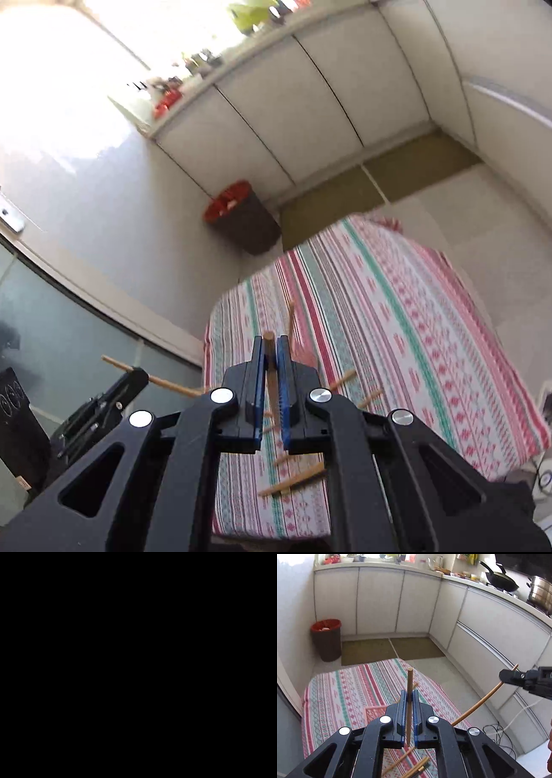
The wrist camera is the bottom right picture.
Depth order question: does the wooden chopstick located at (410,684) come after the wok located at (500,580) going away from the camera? No.
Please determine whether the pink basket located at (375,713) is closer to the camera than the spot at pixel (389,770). No.
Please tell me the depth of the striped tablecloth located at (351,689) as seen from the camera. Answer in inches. About 18.5 in.
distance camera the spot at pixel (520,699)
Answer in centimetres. About 56.3 cm.
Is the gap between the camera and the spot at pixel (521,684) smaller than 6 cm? No.
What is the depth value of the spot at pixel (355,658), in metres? About 0.986 m.
